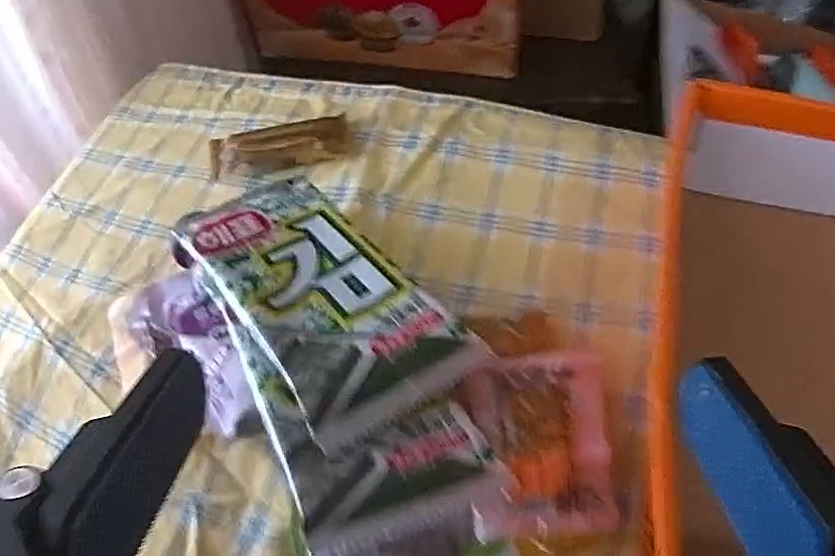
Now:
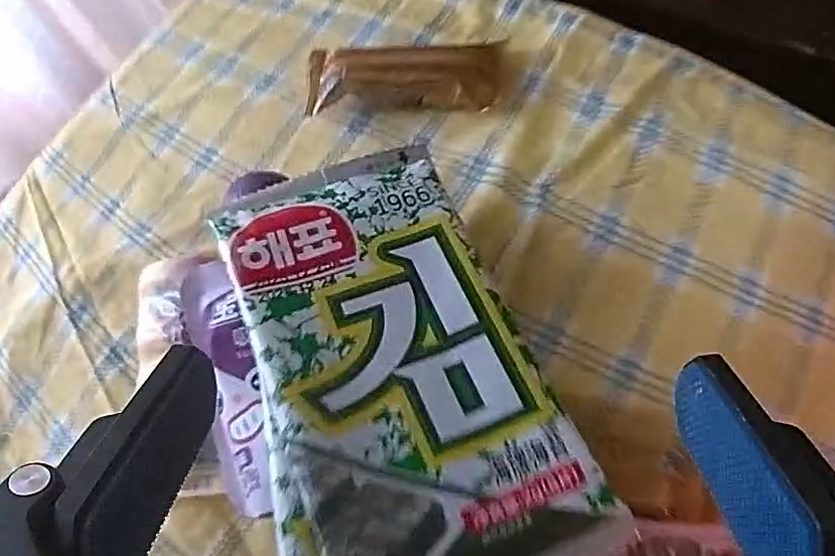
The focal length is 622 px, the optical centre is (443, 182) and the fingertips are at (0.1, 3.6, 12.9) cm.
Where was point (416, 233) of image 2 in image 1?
[307, 214]
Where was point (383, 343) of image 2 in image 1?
[300, 271]
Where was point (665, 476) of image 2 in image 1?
[505, 332]
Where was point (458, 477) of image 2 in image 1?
[364, 328]
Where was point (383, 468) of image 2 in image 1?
[315, 332]
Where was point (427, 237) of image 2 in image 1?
[315, 215]
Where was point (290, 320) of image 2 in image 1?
[239, 267]
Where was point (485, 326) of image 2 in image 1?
[361, 251]
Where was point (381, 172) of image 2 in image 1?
[278, 190]
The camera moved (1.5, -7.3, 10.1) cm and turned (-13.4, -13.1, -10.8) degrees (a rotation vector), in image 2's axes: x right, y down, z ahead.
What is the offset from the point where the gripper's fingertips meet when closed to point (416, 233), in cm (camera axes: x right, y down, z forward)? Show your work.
Match in image 1: (307, 214)
Lens distortion: small
With the camera's turn undone = (307, 214) rotated by (13.4, 13.1, 10.8) degrees = (460, 56)
Parallax in y = 56 - 233 = -177 px
Pixels from centre = 56 - 182 = -126 px
Depth = (focal length * move down - pixels from centre * move ahead) / parallax = (622 * (-7.3) - (-126) * 10.1) / (-177) = (-4540.6 - (-1272.6)) / (-177) = -3268 / (-177) = 18.5 cm
Right of the camera = (x - centre x) * depth / focal length = (416 - 443) * 18.5 / 622 = -0.8 cm
Down from the camera = (y - centre y) * depth / focal length = (233 - 182) * 18.5 / 622 = 1.5 cm
Offset = (right, down, depth) - fingertips = (-0.8, 1.5, 18.5) - (0.1, 3.6, 12.9) = (-0.9, -2.1, 5.6) cm
Between the fingers? no
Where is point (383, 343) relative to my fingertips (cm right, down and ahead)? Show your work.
Match in image 1: (300, 271)
Lens distortion: small
With the camera's turn undone = (300, 271) rotated by (13.4, 13.1, 10.8) degrees = (445, 110)
Parallax in y = 110 - 343 = -233 px
Pixels from centre = 110 - 182 = -72 px
Depth = (focal length * move down - pixels from centre * move ahead) / parallax = (622 * (-7.3) - (-72) * 10.1) / (-233) = (-4540.6 - (-727.2)) / (-233) = -3813.4 / (-233) = 16.4 cm
Right of the camera = (x - centre x) * depth / focal length = (383 - 443) * 16.4 / 622 = -1.6 cm
Down from the camera = (y - centre y) * depth / focal length = (343 - 182) * 16.4 / 622 = 4.2 cm
Offset = (right, down, depth) - fingertips = (-1.6, 4.2, 16.4) - (0.1, 3.6, 12.9) = (-1.7, 0.6, 3.5) cm
Between the fingers? no
